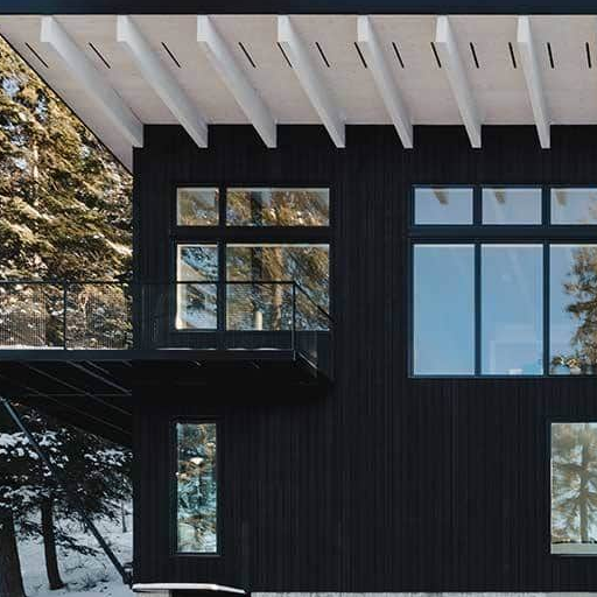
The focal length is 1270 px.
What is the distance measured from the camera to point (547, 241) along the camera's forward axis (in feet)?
57.6

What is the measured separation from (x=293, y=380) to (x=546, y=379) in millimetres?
3478

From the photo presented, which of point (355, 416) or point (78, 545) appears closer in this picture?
point (355, 416)

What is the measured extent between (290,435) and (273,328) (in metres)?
1.54

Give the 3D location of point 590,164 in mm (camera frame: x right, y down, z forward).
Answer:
(4086, -1867, 17758)

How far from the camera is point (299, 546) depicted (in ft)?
57.2

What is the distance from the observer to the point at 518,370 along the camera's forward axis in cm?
1740

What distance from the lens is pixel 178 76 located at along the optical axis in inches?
678

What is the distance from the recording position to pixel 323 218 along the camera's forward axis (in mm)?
18046

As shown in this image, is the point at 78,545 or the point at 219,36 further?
the point at 78,545

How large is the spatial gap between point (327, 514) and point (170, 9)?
276 inches

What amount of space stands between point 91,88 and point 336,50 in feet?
10.6

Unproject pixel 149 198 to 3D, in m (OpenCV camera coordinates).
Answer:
(-2.12, -1.42, 18.30)

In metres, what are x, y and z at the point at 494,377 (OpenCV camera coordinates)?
(2.71, 1.08, 17.42)

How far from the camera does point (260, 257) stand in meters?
17.9

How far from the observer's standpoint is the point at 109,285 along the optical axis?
16980 millimetres

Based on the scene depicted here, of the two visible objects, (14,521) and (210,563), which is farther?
(14,521)

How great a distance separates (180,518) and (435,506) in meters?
3.57

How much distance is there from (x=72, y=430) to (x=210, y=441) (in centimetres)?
1101

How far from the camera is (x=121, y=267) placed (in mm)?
29612

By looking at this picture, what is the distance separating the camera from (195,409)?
1789cm
